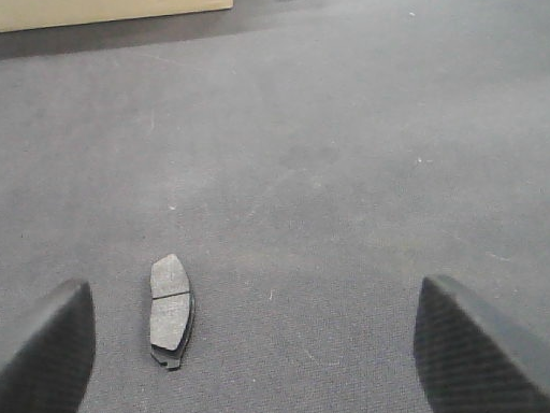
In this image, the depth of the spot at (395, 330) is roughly 43.3 centimeters.
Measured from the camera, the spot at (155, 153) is 64.1 centimeters away.
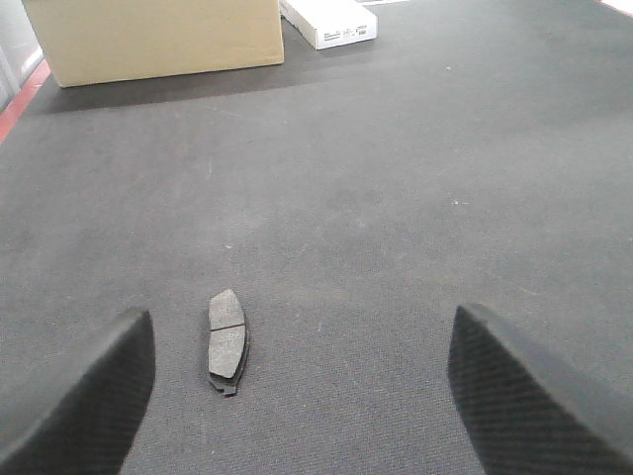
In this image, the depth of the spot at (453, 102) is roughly 79.6 centimeters.
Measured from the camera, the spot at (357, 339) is 44.1 centimeters away.
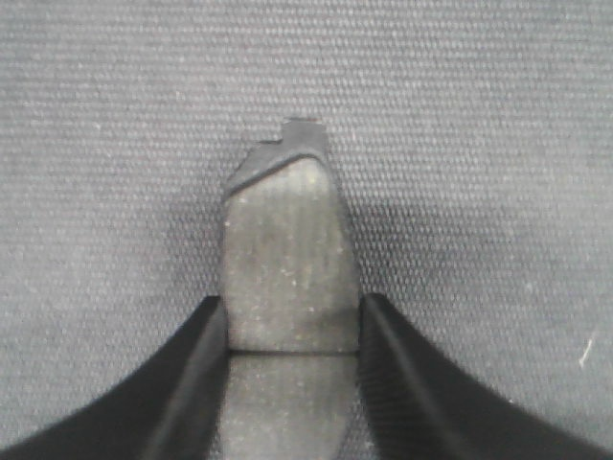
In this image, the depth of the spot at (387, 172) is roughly 14.3 centimeters.
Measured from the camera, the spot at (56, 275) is 14.8 centimeters away.
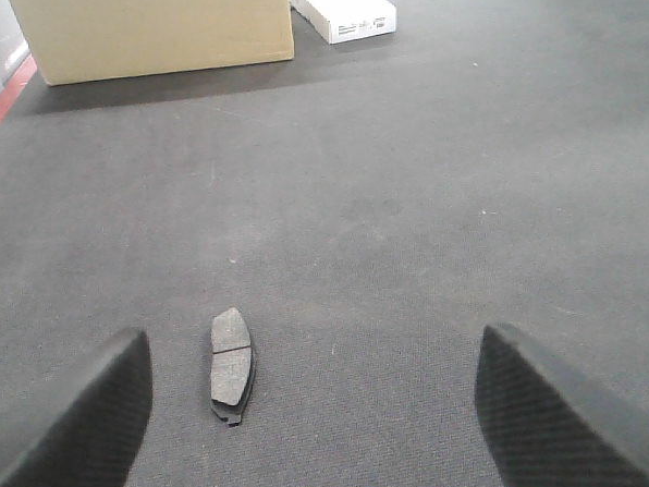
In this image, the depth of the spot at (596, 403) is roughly 8.7 centimeters.
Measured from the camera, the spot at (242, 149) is 74.6 centimeters away.
